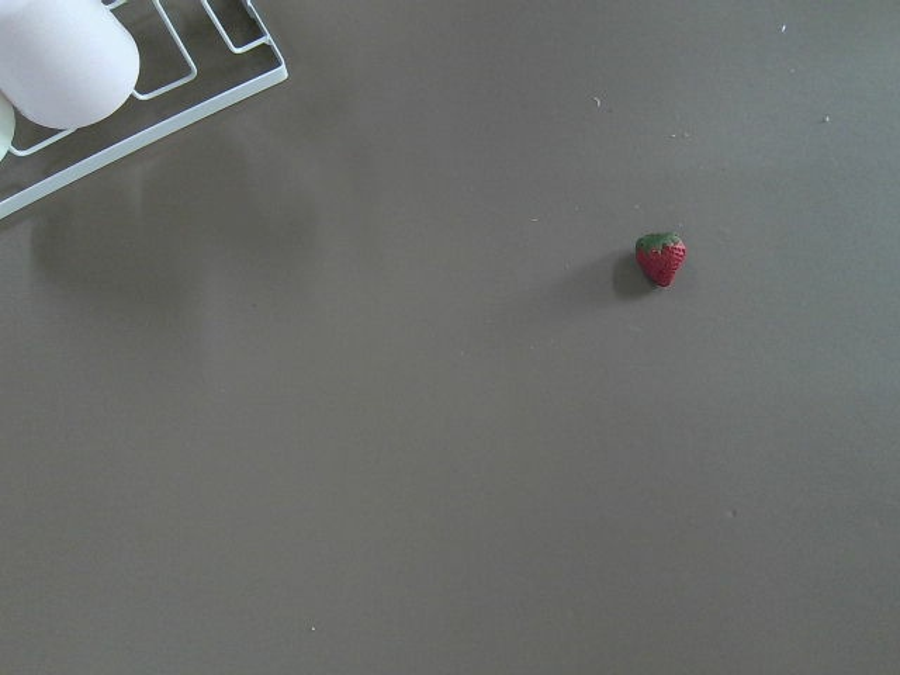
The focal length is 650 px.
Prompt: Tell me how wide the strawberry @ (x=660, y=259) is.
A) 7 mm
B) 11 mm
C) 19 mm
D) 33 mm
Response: D) 33 mm

